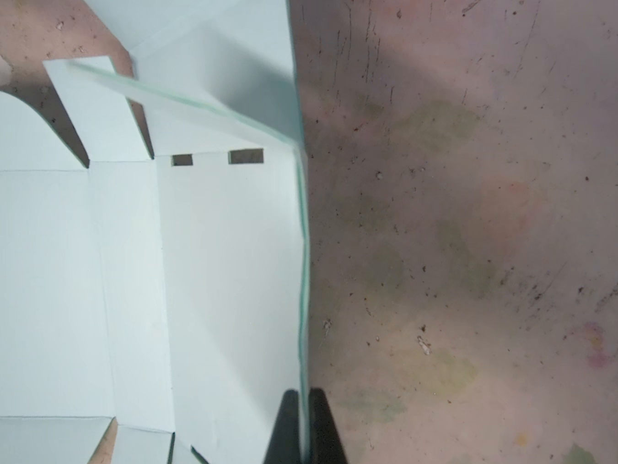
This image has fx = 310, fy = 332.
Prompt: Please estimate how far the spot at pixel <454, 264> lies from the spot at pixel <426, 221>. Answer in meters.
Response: About 0.029 m.

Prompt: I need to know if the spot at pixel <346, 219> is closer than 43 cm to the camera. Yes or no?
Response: Yes.

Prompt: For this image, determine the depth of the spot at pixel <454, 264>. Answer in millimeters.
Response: That's 190 mm.

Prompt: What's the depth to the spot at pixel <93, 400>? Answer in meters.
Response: It's roughly 0.175 m from the lens.

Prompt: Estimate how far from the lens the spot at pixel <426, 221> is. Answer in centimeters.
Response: Around 18.8 cm.

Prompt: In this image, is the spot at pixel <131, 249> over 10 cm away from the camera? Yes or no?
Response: Yes.

